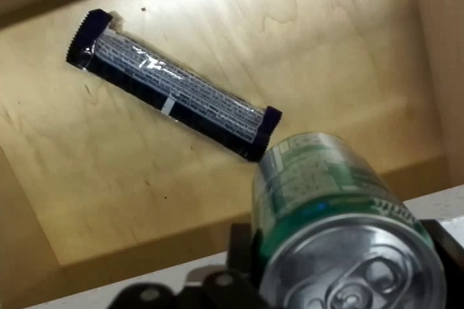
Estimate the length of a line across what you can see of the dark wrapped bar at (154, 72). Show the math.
Physical span ≈ 15.7 cm
Edge pixels: (77, 30), (271, 136)
Span in pixels = √((271 − 77)² + (136 − 30)²) = 221 px
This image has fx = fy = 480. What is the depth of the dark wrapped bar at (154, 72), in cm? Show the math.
Distance from the camera = focal length × physical span ÷ span in pixels = 480 × 15.7 ÷ 221 = 34.1 cm
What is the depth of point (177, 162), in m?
0.382
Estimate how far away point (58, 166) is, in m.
0.385
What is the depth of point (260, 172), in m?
0.201
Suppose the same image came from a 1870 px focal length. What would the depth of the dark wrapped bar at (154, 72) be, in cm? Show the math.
Distance from the camera = focal length × physical span ÷ span in pixels = 1870 × 15.7 ÷ 221 = 132.8 cm
